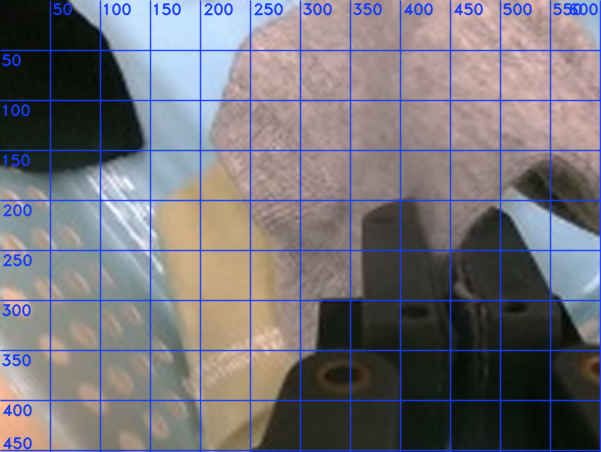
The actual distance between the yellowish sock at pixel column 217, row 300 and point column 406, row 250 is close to 135 mm.
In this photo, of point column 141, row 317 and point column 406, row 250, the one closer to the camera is point column 406, row 250.
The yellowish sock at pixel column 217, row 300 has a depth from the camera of 222 mm.
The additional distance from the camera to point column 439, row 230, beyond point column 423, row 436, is 25 mm.
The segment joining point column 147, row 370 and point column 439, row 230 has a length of 130 mm.
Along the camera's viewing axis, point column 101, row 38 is 242 mm out.
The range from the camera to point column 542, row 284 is 83 mm.
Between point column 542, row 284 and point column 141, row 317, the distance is 168 mm.
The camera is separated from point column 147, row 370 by 211 mm.
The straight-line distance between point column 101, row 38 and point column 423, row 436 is 199 mm.
